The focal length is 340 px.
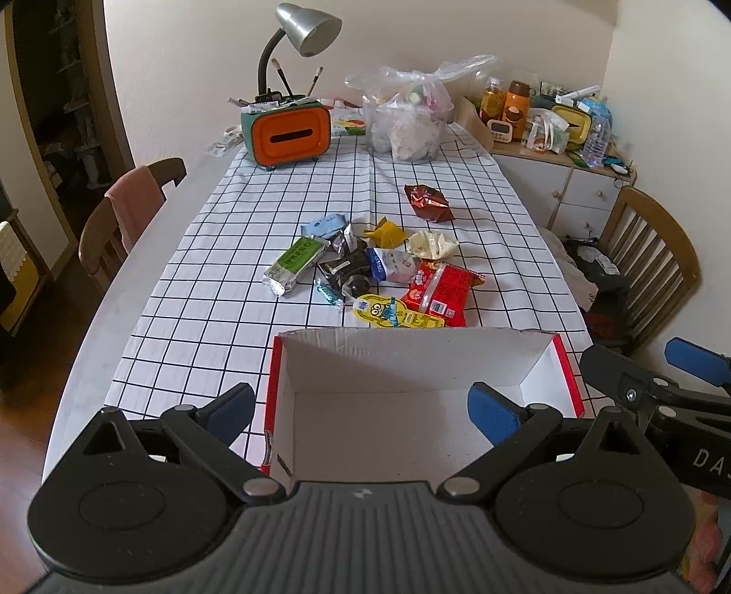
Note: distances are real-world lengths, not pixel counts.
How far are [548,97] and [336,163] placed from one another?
2.730 ft

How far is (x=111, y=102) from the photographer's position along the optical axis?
5.144 ft

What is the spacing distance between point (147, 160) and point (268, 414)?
1.303 meters

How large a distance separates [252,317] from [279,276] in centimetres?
7.1

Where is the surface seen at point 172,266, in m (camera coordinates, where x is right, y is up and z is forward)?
(-0.320, 0.065, 0.510)

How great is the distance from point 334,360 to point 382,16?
1.069 metres

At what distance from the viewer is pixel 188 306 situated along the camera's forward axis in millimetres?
454

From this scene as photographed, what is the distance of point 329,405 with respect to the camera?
0.365m

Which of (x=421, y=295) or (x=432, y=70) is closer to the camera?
(x=421, y=295)

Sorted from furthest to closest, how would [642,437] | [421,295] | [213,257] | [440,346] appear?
[213,257] > [421,295] > [440,346] > [642,437]

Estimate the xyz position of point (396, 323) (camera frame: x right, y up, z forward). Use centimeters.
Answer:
(4.3, -2.4, 43.5)

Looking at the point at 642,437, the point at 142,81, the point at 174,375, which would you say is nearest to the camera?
the point at 642,437

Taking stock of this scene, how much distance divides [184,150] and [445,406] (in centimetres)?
123.6

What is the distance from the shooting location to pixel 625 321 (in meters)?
0.873

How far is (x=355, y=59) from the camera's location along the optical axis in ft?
2.975

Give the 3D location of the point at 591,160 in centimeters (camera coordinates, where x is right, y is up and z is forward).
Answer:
(73.2, 46.4, 84.7)

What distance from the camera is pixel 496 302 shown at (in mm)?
479

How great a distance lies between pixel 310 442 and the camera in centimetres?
33.5

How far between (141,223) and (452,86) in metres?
1.033

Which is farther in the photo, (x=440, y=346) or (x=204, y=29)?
(x=204, y=29)

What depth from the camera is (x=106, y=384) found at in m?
0.358

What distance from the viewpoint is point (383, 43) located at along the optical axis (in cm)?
86.6

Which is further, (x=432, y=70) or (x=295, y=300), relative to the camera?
(x=432, y=70)
